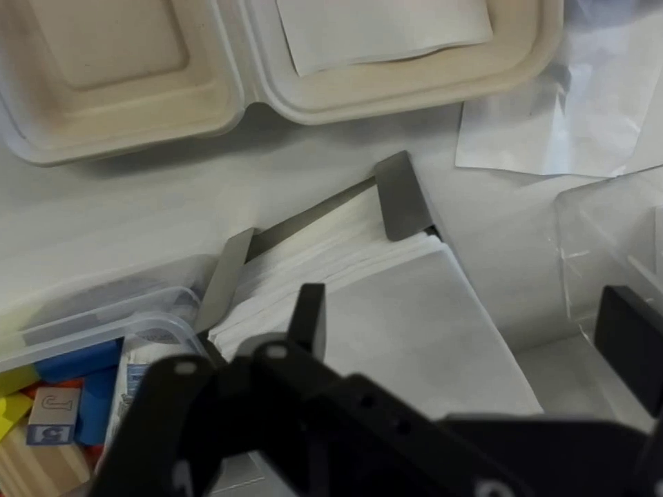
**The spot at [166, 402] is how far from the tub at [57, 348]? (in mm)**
191 millimeters.

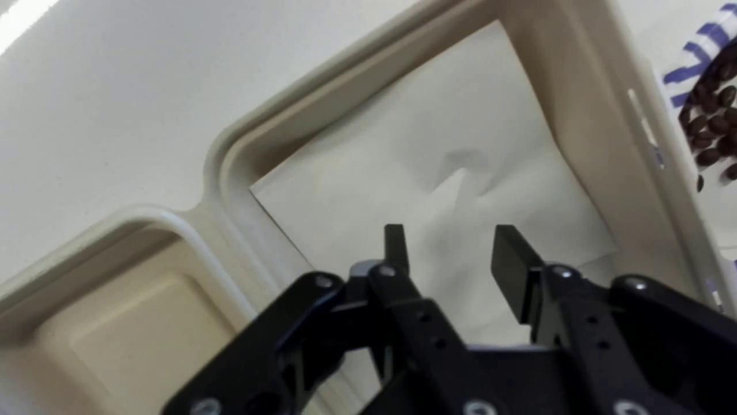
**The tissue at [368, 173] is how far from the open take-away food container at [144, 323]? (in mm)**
134 millimeters.

